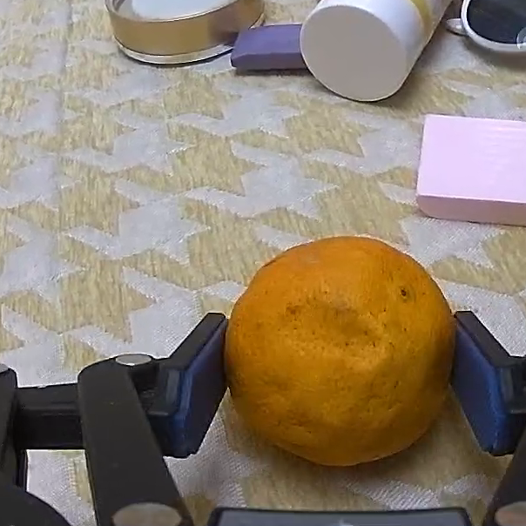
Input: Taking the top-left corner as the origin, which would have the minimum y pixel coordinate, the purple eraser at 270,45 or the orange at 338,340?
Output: the purple eraser
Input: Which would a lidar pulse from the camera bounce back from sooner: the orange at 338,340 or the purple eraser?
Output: the orange
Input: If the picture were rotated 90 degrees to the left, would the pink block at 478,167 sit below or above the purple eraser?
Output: above
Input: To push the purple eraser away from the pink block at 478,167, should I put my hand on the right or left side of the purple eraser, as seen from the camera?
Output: right
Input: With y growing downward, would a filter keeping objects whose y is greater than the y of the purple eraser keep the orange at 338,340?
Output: yes
